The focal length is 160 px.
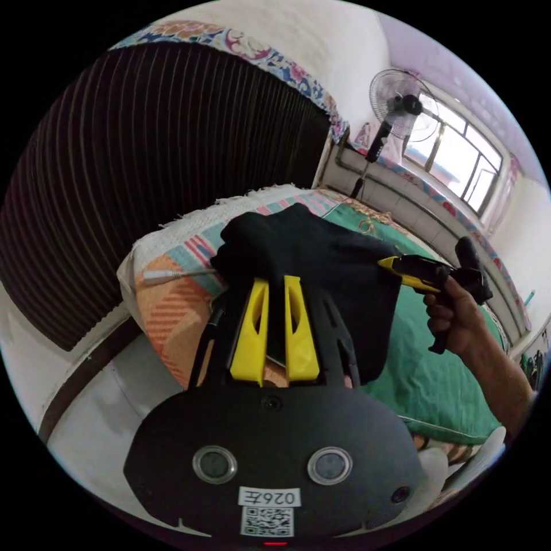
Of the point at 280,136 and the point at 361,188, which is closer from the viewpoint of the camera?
the point at 280,136

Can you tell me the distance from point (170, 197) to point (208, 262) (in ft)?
0.79

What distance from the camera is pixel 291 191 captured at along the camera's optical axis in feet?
1.61

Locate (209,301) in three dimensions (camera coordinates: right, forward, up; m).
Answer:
(-0.099, 0.222, -0.031)

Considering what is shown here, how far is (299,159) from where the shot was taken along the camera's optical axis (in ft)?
2.02

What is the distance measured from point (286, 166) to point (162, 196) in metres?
0.51

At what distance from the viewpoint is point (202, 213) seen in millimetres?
313

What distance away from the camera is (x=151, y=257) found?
0.729 feet

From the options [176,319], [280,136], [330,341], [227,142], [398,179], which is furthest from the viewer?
[398,179]

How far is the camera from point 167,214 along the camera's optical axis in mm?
339

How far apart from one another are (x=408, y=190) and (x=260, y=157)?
1.08 metres

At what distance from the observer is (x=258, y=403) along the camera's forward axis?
4.6 centimetres

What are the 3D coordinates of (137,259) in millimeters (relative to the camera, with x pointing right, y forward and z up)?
(-243, 217, 37)

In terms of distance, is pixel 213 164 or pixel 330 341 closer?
pixel 330 341

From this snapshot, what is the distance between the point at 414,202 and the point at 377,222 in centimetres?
68.4

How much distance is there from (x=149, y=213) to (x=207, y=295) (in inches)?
11.12

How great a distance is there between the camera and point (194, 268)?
0.774 ft

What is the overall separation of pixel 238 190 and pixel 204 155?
17.7 centimetres

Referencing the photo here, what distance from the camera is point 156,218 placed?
1.046ft

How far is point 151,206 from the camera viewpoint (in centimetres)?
29.0

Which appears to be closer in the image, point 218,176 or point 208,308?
point 208,308

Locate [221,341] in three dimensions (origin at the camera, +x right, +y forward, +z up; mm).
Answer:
(-27, 72, -30)

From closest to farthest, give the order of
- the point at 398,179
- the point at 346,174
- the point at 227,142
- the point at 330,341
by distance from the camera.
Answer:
the point at 330,341 < the point at 227,142 < the point at 398,179 < the point at 346,174
